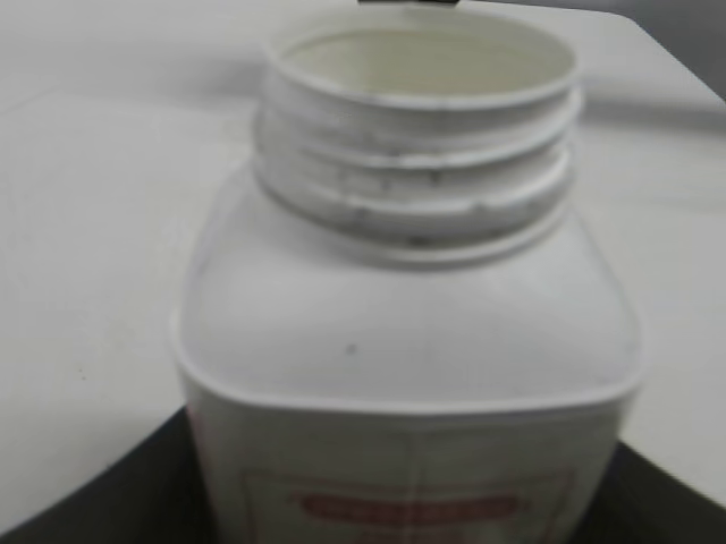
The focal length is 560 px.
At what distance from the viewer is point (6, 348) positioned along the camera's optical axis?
18.1 centimetres

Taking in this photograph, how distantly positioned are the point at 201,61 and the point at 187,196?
0.17 m

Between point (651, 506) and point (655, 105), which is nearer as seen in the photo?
point (651, 506)

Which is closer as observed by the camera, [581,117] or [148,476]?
[148,476]

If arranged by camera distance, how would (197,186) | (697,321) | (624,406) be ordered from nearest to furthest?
(624,406), (697,321), (197,186)

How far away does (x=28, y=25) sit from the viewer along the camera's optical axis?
42.5cm

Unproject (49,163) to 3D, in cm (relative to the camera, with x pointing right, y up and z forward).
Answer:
(-15.1, 4.3, 27.2)

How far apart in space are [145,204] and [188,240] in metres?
0.04

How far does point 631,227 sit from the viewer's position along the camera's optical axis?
0.26 metres

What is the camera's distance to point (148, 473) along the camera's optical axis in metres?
0.08

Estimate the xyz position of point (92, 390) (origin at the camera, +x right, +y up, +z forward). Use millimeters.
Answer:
(-82, -42, 170)

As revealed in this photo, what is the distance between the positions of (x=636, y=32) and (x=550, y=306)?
41.8 cm

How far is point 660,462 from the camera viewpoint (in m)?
0.17

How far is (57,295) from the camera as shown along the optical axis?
0.20 metres

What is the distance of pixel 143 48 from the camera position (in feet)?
1.32

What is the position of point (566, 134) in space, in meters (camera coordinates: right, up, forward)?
(0.120, 0.070, 0.331)

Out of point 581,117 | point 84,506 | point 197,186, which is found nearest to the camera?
point 84,506

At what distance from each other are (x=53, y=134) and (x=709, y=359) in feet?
1.04

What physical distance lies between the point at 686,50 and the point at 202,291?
593mm

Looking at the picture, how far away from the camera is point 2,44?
390mm

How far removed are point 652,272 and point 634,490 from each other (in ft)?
0.59

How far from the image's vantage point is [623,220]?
0.873 ft
